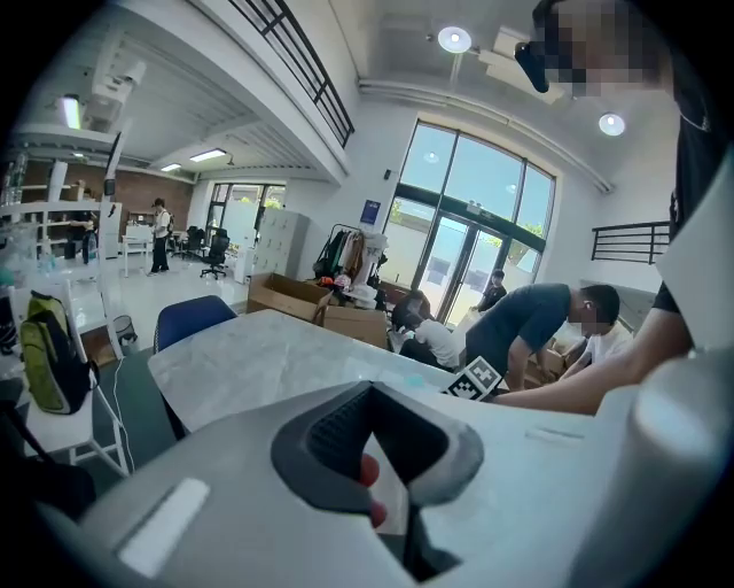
<question>Report the depth value at the spot at pixel (443,156). In feet, please.</question>
<answer>9.1 feet</answer>
<question>I want to know how far the spot at pixel (507,216) is from the camera. In feet, please.</question>
<answer>9.0 feet</answer>
<question>Is it the case that the spot at pixel (304,245) lies farther from the camera than the spot at pixel (227,388)?</question>
<answer>yes</answer>
<question>How far does the spot at pixel (514,193) lie from the point of view of this shot in feet?</question>
<answer>8.6 feet</answer>
<question>Say how far the spot at pixel (304,245) is from the spot at pixel (514,193). In feet, please.</question>
<answer>14.8 feet</answer>
